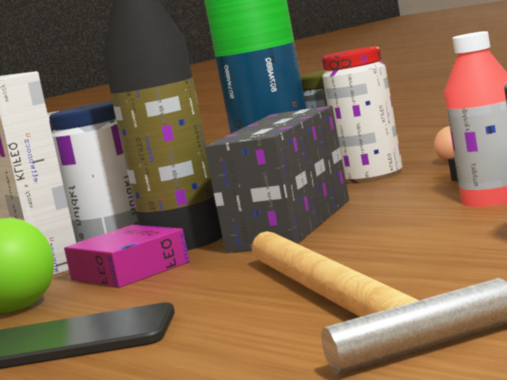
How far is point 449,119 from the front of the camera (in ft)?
3.136

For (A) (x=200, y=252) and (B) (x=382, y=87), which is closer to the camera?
(A) (x=200, y=252)

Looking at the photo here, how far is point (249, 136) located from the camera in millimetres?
948

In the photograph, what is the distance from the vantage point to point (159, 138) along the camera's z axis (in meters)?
0.981

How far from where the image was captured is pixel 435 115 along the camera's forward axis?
1559 mm

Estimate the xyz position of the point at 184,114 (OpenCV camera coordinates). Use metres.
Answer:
(-0.061, -0.068, 0.988)

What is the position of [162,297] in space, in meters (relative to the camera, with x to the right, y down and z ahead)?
(-0.070, 0.083, 0.851)

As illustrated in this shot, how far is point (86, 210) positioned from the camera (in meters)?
1.053

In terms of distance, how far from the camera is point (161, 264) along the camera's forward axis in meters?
0.932

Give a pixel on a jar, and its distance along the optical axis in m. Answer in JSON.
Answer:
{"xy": [93, 169], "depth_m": 1.044}

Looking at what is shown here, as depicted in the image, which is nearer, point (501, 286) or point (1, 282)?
point (501, 286)

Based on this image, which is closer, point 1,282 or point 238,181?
point 1,282

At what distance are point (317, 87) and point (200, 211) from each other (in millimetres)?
284

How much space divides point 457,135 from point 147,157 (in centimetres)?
27.2

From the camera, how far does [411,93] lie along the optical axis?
188.5 centimetres

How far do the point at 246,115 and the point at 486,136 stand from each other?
1.077ft

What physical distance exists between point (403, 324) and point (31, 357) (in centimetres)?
26.8

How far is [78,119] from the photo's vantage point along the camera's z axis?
3.408 ft
